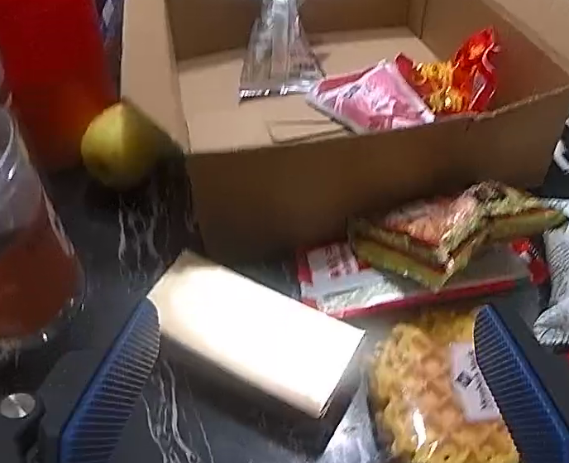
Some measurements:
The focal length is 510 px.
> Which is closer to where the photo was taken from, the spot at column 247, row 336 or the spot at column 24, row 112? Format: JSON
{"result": "spot at column 247, row 336"}
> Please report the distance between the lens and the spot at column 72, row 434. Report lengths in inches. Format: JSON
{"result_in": 2.9}
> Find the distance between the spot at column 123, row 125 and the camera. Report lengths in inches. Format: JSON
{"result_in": 12.0}
